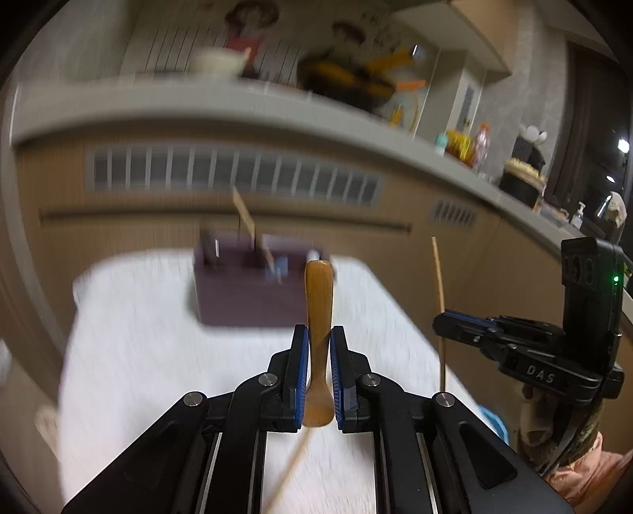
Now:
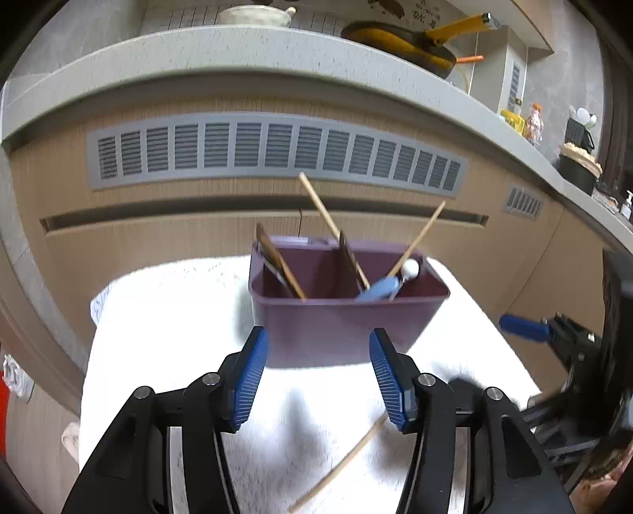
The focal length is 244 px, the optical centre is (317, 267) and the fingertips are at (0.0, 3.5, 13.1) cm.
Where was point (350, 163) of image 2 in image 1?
[278, 181]
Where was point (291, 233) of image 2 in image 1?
[231, 232]
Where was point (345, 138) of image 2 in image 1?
[273, 162]
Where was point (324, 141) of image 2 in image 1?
[257, 165]
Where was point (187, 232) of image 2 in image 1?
[155, 229]
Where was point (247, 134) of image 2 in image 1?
[202, 159]
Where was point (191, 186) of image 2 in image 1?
[161, 195]
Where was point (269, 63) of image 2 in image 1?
[217, 112]
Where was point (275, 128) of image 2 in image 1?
[222, 155]
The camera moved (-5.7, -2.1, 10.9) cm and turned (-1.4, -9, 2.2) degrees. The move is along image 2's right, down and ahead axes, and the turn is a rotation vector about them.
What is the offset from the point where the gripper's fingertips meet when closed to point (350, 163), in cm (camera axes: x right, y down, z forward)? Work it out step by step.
Match in image 1: (278, 181)
Lens distortion: too large to triangulate
Estimated depth ≈ 30.8 cm
Right of the camera ≈ 4.5 cm
Down from the camera ≈ -14.1 cm
From the fingertips = (right, down, depth) − fingertips = (4.5, -14.1, 30.8) − (0.0, 3.5, 13.1) = (4.5, -17.6, 17.7) cm
Between the fingers? no
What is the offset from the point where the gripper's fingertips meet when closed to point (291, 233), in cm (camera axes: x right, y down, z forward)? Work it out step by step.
Match in image 1: (231, 232)
Lens distortion: too large to triangulate
Estimated depth ≈ 35.3 cm
Right of the camera = (x − centre x) × depth / focal length = (291 − 317) × 35.3 / 244 = -3.8 cm
Down from the camera = (y − centre y) × depth / focal length = (233 − 267) × 35.3 / 244 = -4.9 cm
From the fingertips = (right, down, depth) − fingertips = (-3.8, -4.9, 35.3) − (0.0, 3.5, 13.1) = (-3.8, -8.4, 22.2) cm
Between the fingers? no
